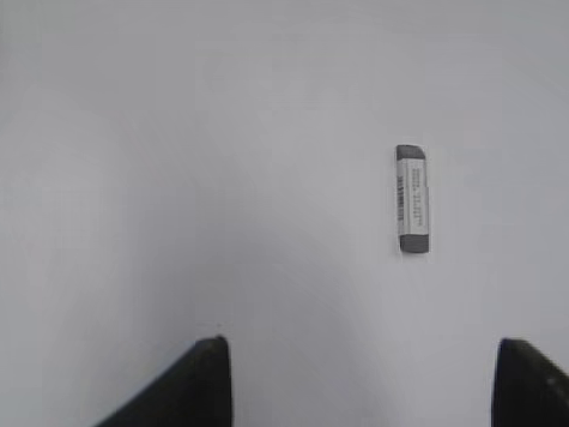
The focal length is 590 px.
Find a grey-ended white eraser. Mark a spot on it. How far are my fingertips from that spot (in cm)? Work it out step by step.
Where the fingertips would meet: at (359, 379), depth ≈ 12.0 cm
Grey-ended white eraser: at (411, 157), depth ≈ 34.0 cm
Forward = object depth − fingertip depth = 34.0 − 12.0 = 22.0 cm
Right of the fingertips ≈ 3.4 cm
Down from the fingertips ≈ -7.0 cm
Straight-line distance = √(forward² + right² + down²) = √(22.0² + 3.4² + (-7.0)²) = 23.3 cm
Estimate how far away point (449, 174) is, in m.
0.357
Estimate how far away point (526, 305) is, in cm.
36.1
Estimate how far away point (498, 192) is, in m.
0.366
